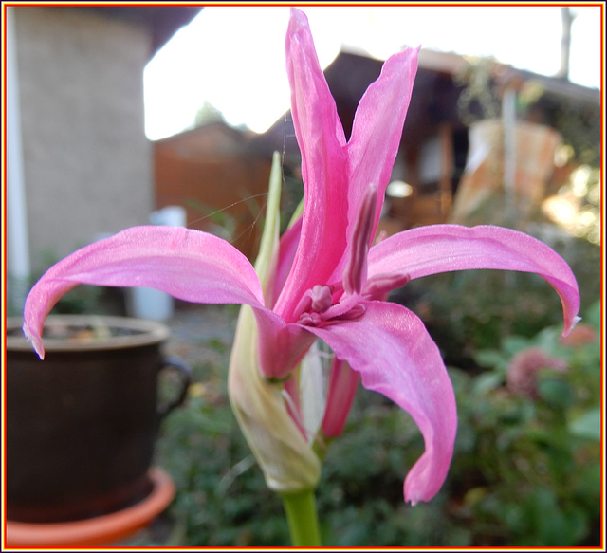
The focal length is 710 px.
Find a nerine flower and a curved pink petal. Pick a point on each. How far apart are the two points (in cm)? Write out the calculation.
Nerine flower: at (320, 282), depth ≈ 10.1 cm
Curved pink petal: at (315, 168), depth ≈ 9.5 cm
Gap across the image ≈ 1.5 cm
Depth gap = 10.1 − 9.5 = 0.6 cm
Total distance = √(gap across the image² + depth gap²) = √(1.5² + 0.6²) = 1.6 cm
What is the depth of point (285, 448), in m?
0.106
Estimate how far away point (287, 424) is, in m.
0.106
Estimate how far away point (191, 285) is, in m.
0.093
